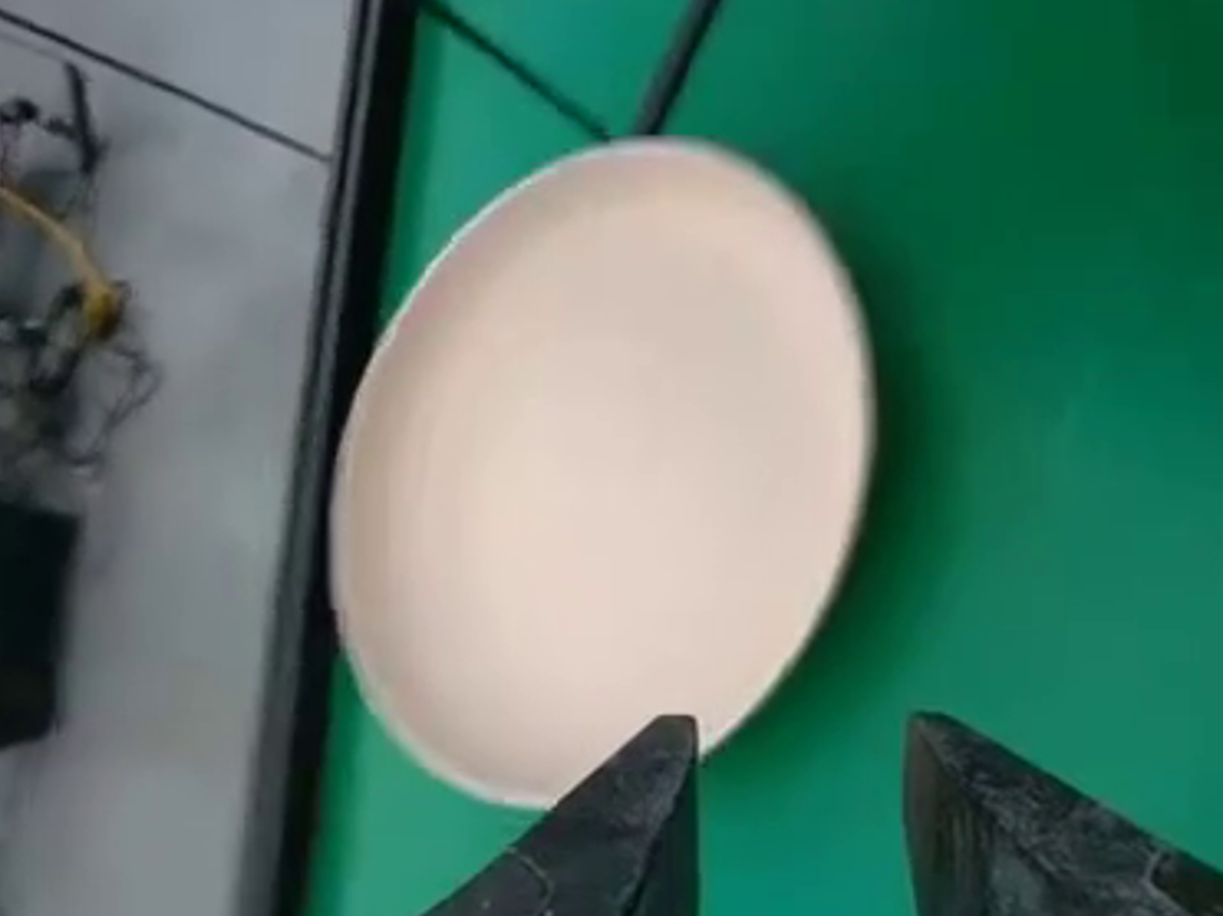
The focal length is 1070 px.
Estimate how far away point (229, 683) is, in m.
1.87
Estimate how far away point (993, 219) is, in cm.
28.6
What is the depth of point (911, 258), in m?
0.30
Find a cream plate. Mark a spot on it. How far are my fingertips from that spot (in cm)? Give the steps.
Where the fingertips would meet: pixel (823, 766), depth ~ 11.0 cm
Cream plate: pixel (601, 472), depth ~ 33.7 cm
Ahead = object depth - fingertip depth = 33.7 - 11.0 = 22.7 cm
Right of the fingertips ~ -4.9 cm
Down from the fingertips ~ -5.3 cm
Total distance = sqrt(ahead**2 + right**2 + down**2) = sqrt(22.7**2 + (-4.9)**2 + (-5.3)**2) = 23.8 cm
